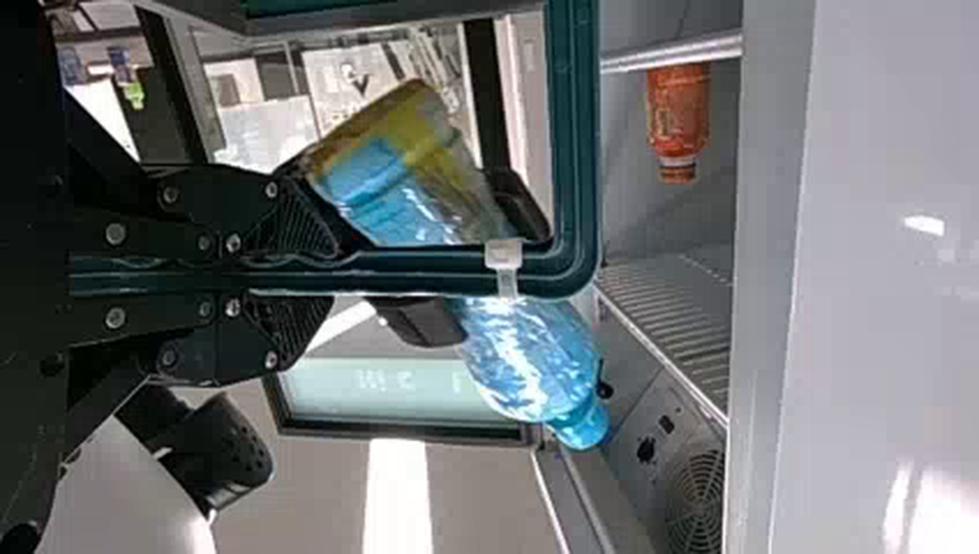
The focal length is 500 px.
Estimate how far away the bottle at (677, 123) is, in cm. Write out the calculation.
True size ≈ 5.9 cm
Edge pixels: (649, 123), (707, 123)
Apparent size = 707 - 649 = 58 px
Depth = focal length * true size / apparent size = 500 * 5.9 / 58 = 50.9 cm
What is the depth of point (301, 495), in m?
1.976
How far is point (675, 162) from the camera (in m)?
0.550
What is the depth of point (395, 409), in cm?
94.4
